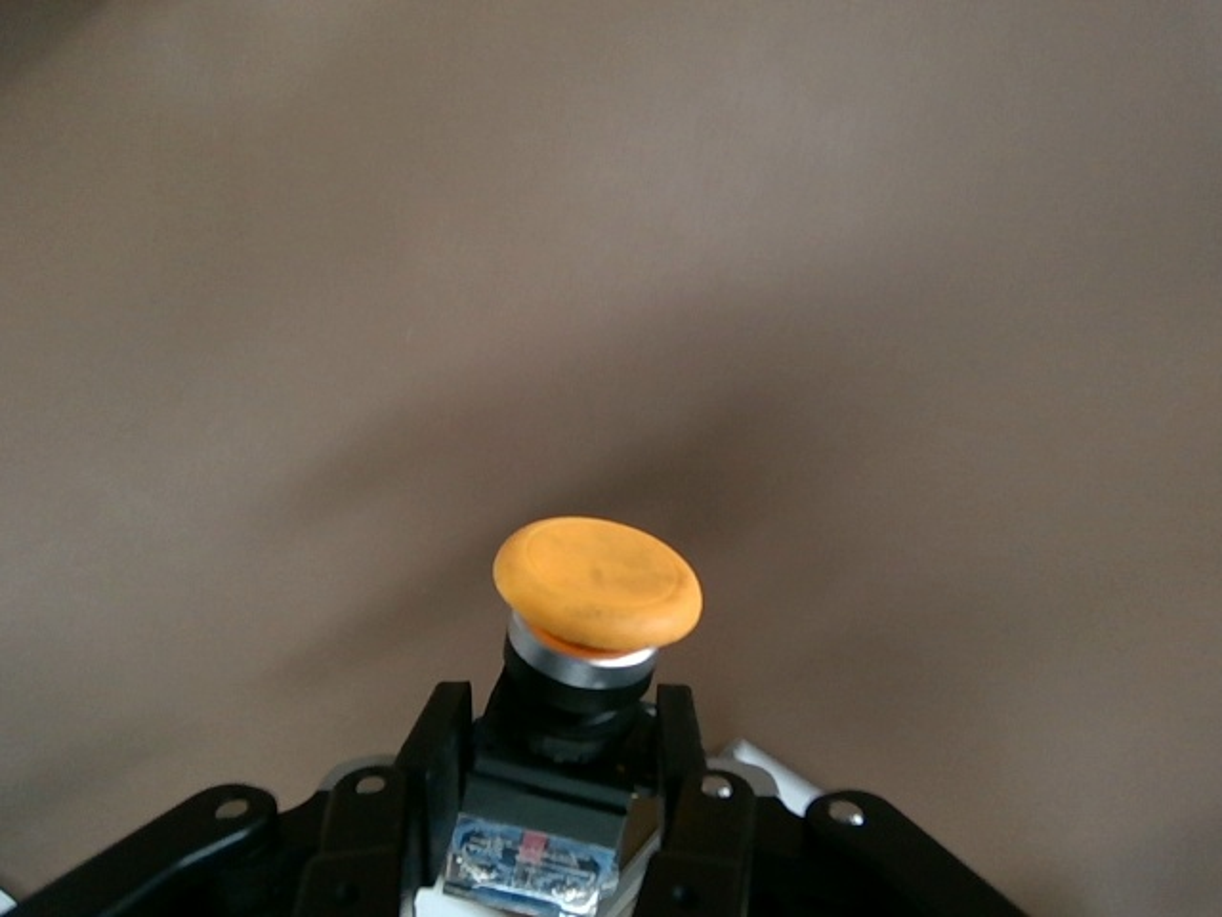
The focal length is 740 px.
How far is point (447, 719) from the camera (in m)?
0.142
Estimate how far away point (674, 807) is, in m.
0.117
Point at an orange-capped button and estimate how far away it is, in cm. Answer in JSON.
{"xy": [596, 583], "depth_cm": 13.4}
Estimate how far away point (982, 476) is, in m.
0.425
